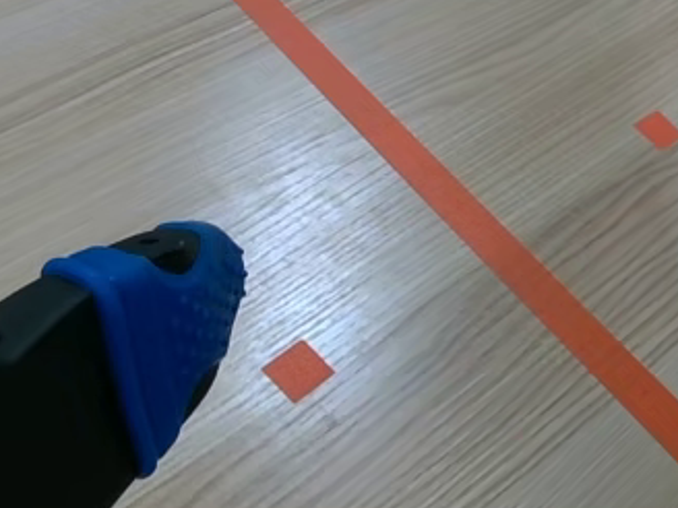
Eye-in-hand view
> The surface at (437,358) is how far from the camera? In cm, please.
About 32.1 cm
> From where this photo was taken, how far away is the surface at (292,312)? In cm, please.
About 33.2 cm
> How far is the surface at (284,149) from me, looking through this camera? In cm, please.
About 37.5 cm
